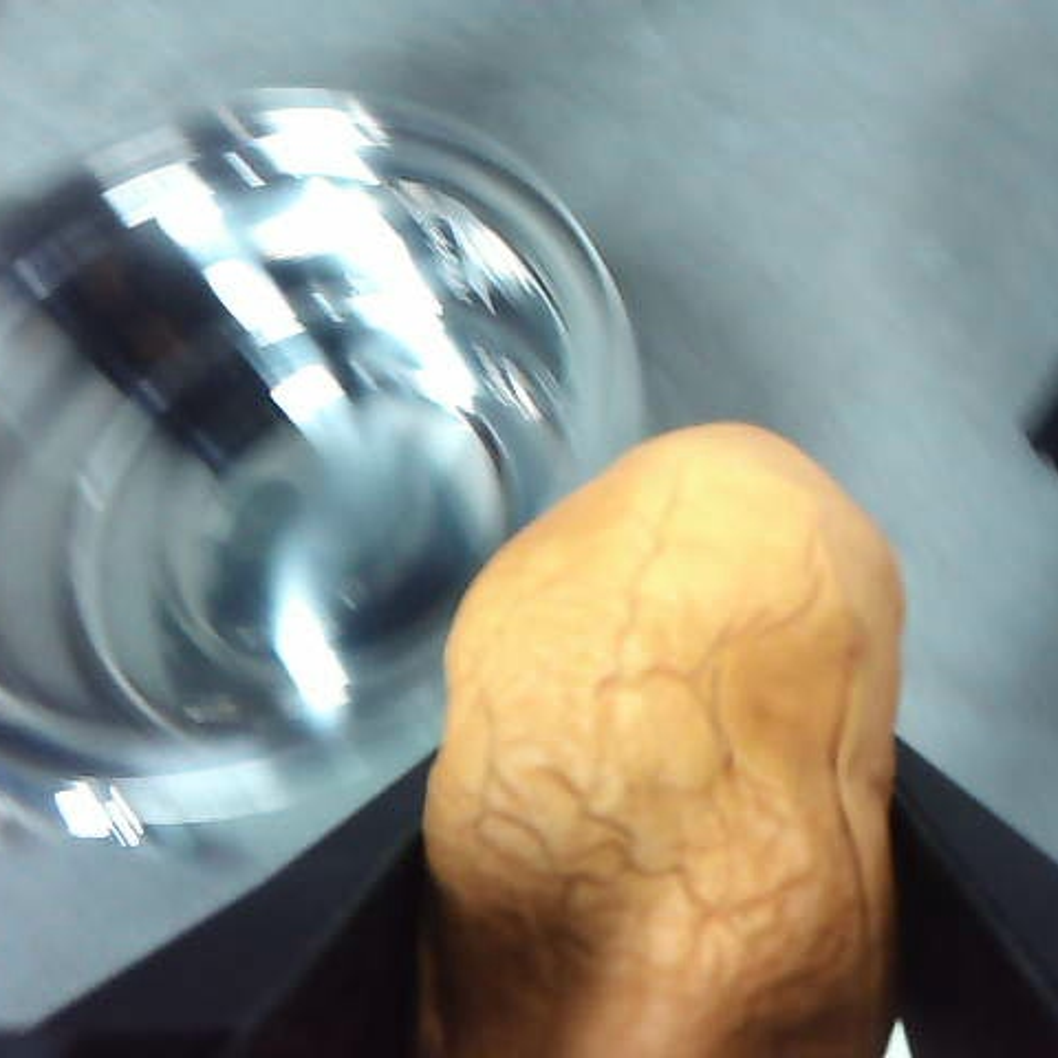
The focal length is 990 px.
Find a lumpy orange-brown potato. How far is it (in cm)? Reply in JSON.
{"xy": [675, 750], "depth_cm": 8.7}
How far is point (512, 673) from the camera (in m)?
0.092
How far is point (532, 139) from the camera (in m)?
0.505
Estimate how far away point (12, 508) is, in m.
0.347
